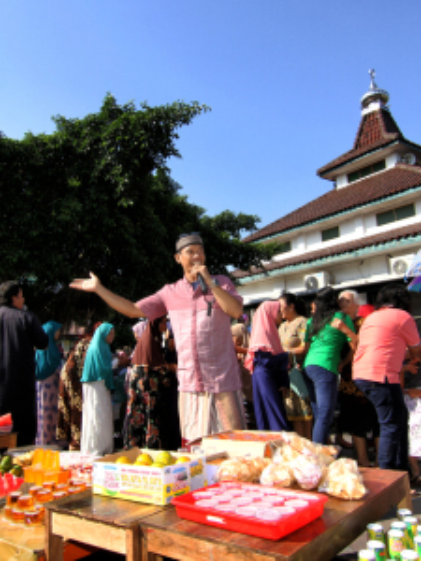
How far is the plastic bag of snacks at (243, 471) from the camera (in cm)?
199.0
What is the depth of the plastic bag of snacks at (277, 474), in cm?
190.6
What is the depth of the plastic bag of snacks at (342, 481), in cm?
176.6
